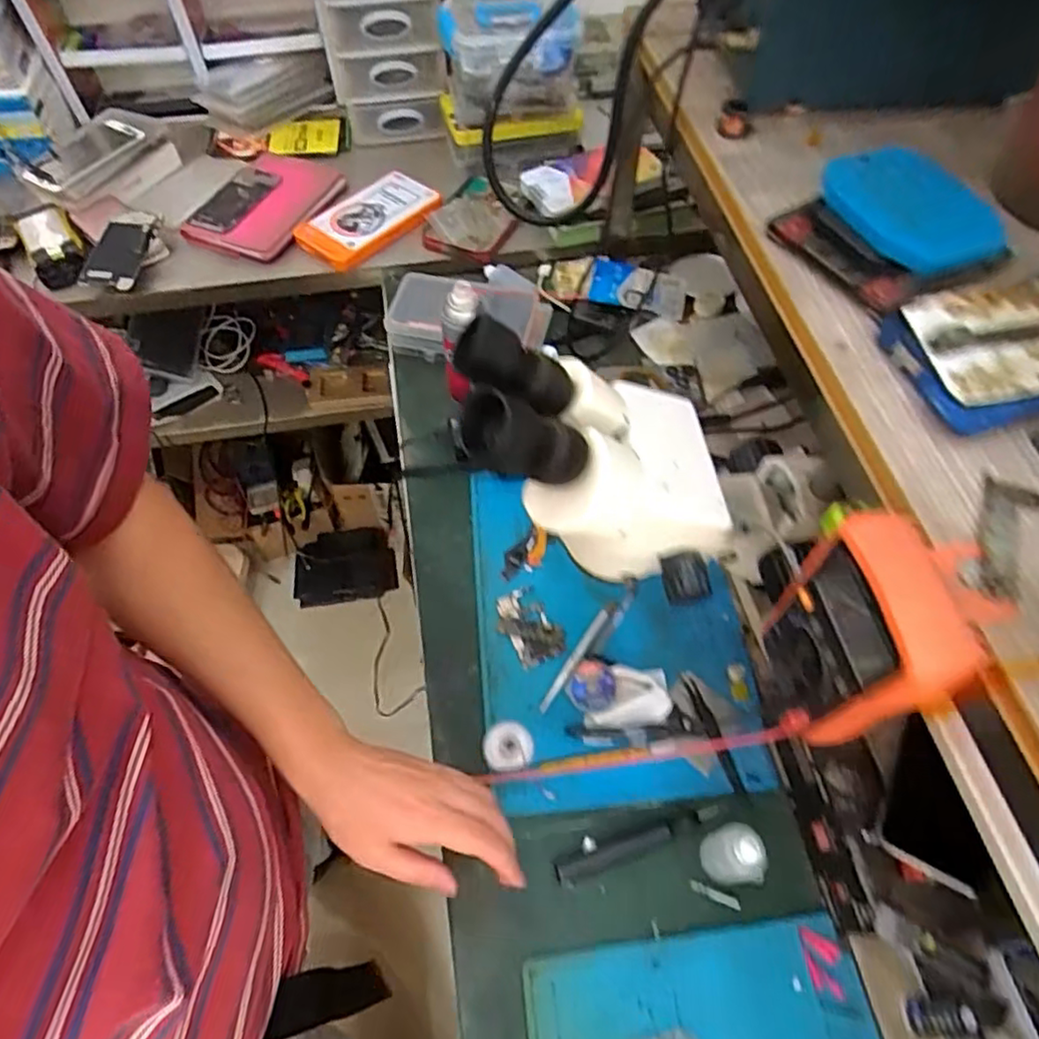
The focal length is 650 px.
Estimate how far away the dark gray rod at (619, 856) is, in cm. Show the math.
Opposite edges: (555, 875), (671, 829)
Physical size ≈ 10.1 cm
Size in the image = sqrt((671 - 555)^2 + (875 - 829)^2) = 125 px
Distance from the camera = focal length * physical size / size in the image = 650 * 10.1 / 125 = 52.5 cm
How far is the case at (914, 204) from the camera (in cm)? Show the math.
Opposite edges: (842, 155), (976, 265)
Physical size ≈ 11.7 cm
Size in the image = sqrt((976 - 842)^2 + (265 - 155)^2) = 173 px
Distance from the camera = focal length * physical size / size in the image = 650 * 11.7 / 173 = 44.0 cm
